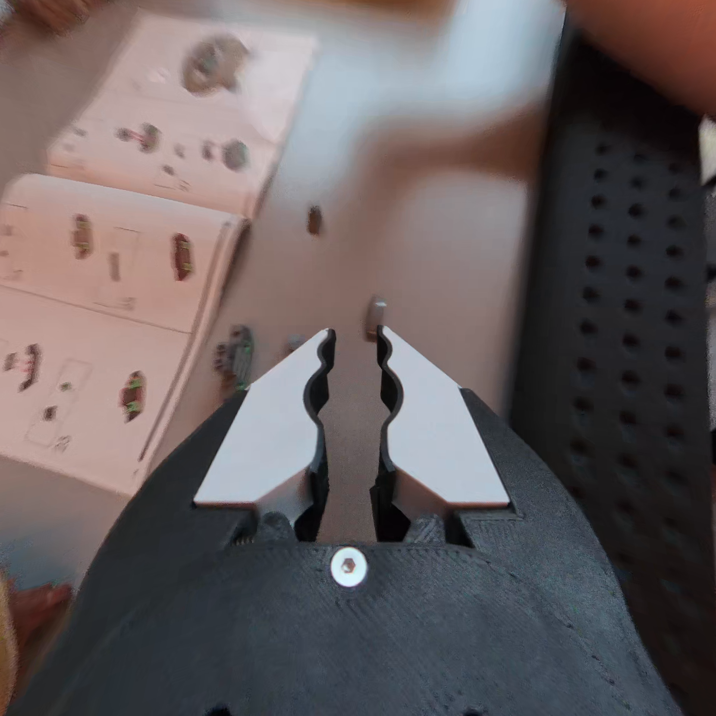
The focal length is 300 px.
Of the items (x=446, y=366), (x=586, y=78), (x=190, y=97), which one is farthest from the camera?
(x=190, y=97)

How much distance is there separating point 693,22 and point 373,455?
302mm

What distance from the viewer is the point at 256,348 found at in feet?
0.64

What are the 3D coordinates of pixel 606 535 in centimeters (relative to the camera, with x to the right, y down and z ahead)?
(11.6, 8.3, 14.0)

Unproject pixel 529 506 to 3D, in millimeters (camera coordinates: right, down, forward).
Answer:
(36, 31, 63)

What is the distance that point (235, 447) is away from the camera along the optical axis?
7.6cm

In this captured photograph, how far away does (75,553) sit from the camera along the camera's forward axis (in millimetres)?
165

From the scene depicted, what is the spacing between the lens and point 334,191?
22.4 cm

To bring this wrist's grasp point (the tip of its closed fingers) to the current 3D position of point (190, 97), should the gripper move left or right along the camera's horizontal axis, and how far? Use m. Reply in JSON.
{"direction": "left", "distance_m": 0.141}

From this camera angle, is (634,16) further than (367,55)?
No

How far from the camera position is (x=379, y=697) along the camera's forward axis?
3.8cm

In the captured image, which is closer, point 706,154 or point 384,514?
point 384,514

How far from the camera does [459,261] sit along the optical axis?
205 mm

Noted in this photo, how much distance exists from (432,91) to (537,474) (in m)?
0.30

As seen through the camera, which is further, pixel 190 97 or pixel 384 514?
pixel 190 97

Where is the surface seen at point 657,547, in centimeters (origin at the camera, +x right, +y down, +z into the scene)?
(13.8, 8.7, 13.8)

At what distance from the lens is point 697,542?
13.8 centimetres

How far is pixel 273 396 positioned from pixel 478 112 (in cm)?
28.1

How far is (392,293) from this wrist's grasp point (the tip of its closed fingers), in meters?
0.06

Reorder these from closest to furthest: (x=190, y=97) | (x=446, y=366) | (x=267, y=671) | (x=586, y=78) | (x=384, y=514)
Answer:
(x=267, y=671) < (x=384, y=514) < (x=446, y=366) < (x=586, y=78) < (x=190, y=97)

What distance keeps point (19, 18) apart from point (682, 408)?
0.62 meters

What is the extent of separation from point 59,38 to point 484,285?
1.460ft

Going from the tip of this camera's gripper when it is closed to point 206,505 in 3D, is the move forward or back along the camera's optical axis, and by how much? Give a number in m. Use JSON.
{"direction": "back", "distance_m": 0.089}

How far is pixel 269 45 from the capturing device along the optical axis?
266mm

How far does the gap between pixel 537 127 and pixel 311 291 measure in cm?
21.8

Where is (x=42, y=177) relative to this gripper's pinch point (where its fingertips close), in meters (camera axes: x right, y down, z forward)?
(-0.237, -0.122, 0.073)

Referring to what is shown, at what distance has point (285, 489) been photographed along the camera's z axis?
0.07 metres
